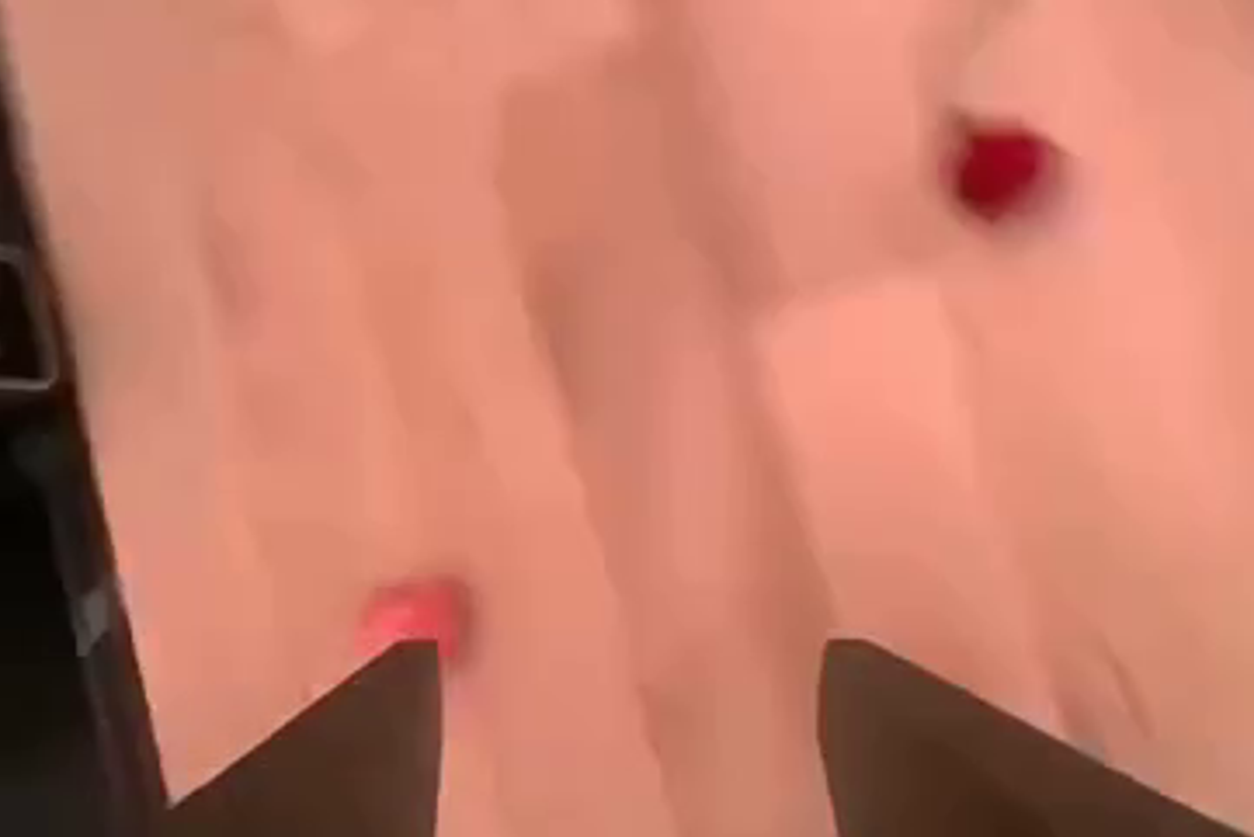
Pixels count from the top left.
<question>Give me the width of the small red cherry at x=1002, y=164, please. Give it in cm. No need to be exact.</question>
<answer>Just about 2 cm.</answer>
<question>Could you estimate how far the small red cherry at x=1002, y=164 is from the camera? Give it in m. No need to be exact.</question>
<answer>Its depth is about 0.24 m.</answer>
